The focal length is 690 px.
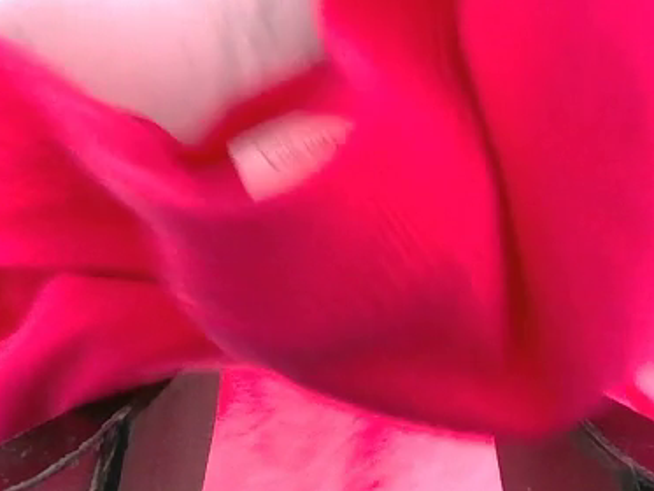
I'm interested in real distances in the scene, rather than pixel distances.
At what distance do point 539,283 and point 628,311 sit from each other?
1.7cm

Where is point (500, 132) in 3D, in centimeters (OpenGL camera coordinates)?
(2.7, 1.8, -10.7)

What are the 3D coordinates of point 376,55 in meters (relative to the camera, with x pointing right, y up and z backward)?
(0.007, 0.028, -0.104)

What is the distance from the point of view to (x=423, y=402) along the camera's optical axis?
0.122 meters

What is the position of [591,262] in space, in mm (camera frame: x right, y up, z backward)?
(43, -3, -111)

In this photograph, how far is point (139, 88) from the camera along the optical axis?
0.117m

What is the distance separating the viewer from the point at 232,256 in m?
0.113

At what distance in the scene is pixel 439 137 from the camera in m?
0.107

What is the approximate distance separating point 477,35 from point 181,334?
0.069 m

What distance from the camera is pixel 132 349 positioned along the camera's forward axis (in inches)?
4.61

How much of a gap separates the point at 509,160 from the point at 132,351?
0.070 meters

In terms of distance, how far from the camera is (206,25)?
4.46 inches

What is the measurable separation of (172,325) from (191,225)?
20 millimetres

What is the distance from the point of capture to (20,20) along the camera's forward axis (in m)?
0.108

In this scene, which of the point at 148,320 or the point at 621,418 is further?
the point at 148,320

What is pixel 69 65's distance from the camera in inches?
4.47

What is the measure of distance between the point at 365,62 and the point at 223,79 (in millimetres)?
26

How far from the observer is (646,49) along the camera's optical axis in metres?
0.100

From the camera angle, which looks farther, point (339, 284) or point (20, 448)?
point (339, 284)

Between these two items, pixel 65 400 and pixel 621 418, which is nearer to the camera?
pixel 621 418

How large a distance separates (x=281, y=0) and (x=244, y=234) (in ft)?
0.125
